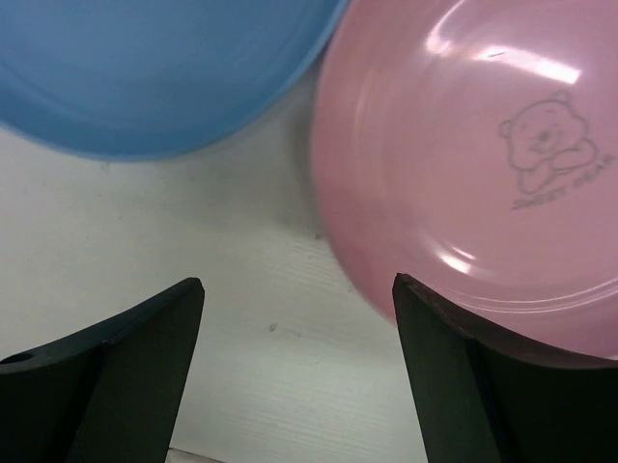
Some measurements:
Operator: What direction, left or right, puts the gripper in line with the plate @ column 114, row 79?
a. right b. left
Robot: b
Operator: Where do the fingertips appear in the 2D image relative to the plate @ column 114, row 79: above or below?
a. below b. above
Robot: a
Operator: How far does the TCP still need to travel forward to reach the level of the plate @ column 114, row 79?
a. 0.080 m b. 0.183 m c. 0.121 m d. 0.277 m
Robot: a
